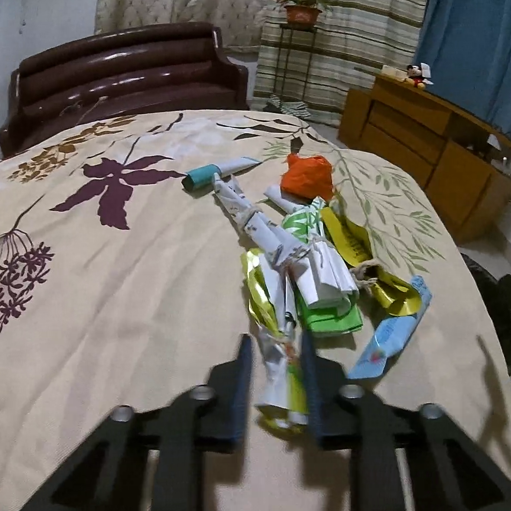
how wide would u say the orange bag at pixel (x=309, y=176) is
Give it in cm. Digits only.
3.9
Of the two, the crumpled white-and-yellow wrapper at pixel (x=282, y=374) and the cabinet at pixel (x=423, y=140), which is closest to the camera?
crumpled white-and-yellow wrapper
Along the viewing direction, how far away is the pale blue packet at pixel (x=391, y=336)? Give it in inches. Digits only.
4.9
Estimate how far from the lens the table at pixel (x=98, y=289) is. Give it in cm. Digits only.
13.3
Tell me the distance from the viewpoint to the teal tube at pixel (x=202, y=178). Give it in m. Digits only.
0.198
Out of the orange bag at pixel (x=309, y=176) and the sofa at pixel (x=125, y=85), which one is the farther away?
sofa
